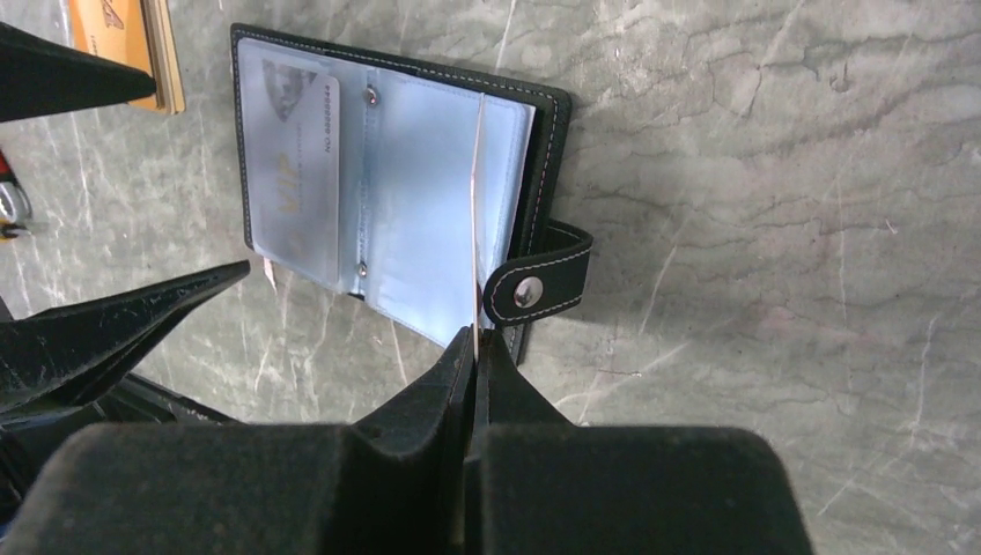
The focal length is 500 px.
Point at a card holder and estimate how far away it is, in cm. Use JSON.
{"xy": [355, 118], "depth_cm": 18.6}
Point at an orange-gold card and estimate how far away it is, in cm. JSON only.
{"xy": [120, 45], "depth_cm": 25.0}
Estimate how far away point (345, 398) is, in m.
0.26
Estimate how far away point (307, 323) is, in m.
0.26
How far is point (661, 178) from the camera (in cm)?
14.7
